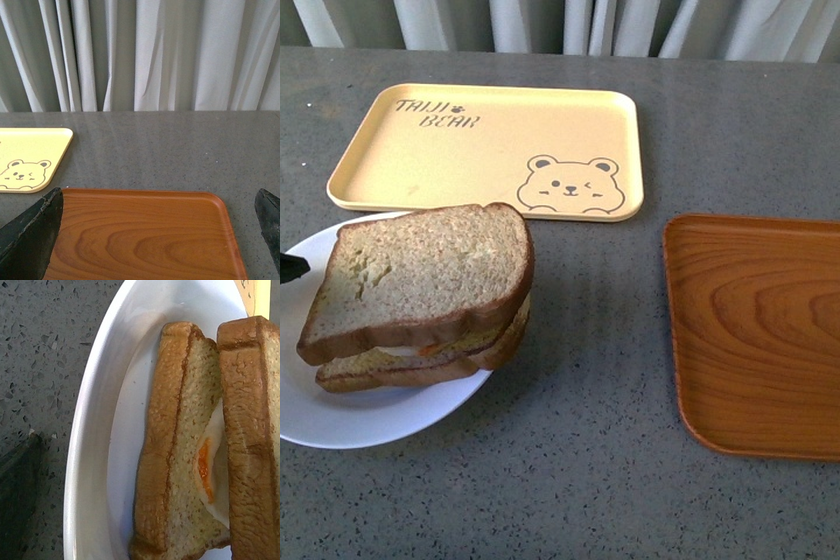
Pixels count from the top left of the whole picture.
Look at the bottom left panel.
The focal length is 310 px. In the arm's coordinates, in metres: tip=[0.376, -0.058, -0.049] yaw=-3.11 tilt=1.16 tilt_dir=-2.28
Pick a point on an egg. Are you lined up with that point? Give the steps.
Egg: at (208, 463)
Going straight down, the gripper lands at: (74, 445)
Offset right in the image ≈ 0.063 m
Offset up in the image ≈ -0.008 m
Image right, in the arm's axes = (cos(yaw), sin(yaw)) = (cos(-3.11), sin(-3.11)) = (-1.000, -0.032)
Image up, in the arm's axes = (-sin(yaw), cos(yaw)) = (0.032, -1.000)
Move = offset right × image right + offset up × image up = 0.063 × (-1.000, -0.032) + (-0.008) × (0.032, -1.000) = (-0.063, 0.006) m
New position = tip + move = (0.376, -0.058) + (-0.063, 0.006) = (0.313, -0.052) m
Length of the move = √((-0.063)² + 0.006²) = 0.063 m
Lined up (within 0.02 m)? 0.063 ≥ 0.02, so no
